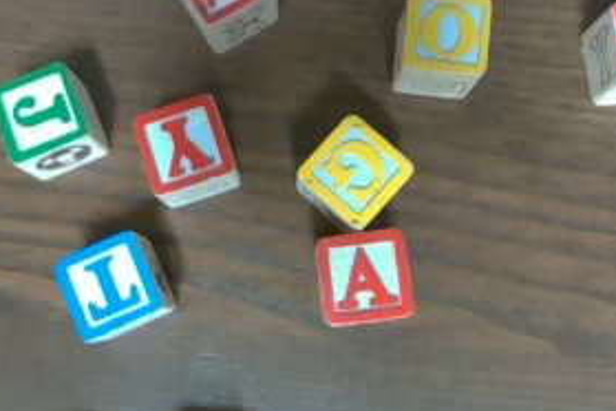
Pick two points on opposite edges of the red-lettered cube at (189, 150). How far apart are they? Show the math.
Actual size: about 3.0 cm
Endpoints: (143, 166), (225, 139)
Apparent size = sqrt((225 - 143)^2 + (166 - 139)^2) = 86 px
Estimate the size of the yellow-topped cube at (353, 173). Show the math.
Actual size: about 3.2 cm
Endpoints: (323, 209), (383, 139)
Apparent size = sqrt((383 - 323)^2 + (209 - 139)^2) = 92 px
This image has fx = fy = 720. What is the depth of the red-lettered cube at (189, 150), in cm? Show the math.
Depth = focal length * actual size / apparent size = 720 * 3.0 / 86 = 25.1 cm
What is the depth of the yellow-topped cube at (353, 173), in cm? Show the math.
Depth = focal length * actual size / apparent size = 720 * 3.2 / 92 = 25.0 cm
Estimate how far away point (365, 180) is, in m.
0.247
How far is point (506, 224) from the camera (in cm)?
27.3
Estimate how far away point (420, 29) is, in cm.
25.4
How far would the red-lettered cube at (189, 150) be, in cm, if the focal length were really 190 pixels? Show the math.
Depth = focal length * actual size / apparent size = 190 * 3.0 / 86 = 6.6 cm
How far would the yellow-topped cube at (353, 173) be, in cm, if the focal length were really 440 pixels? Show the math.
Depth = focal length * actual size / apparent size = 440 * 3.2 / 92 = 15.3 cm
